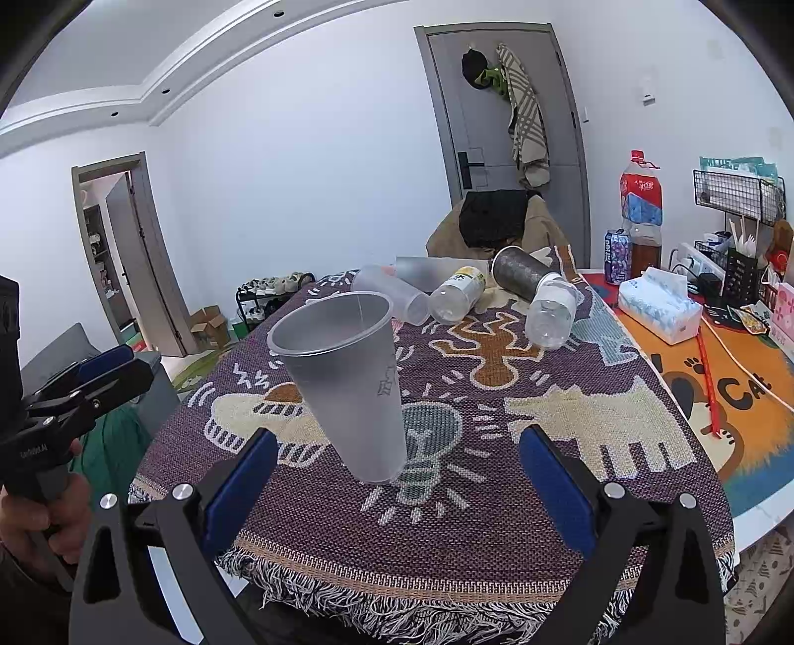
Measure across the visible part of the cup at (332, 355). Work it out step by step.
True size ≈ 13.4 cm
Endpoints: (327, 297), (342, 462)
Size in pixels = sqrt((342 - 327)^2 + (462 - 297)^2) = 166 px
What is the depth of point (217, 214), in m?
2.012
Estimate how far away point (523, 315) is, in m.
0.467
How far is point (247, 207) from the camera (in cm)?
195.6
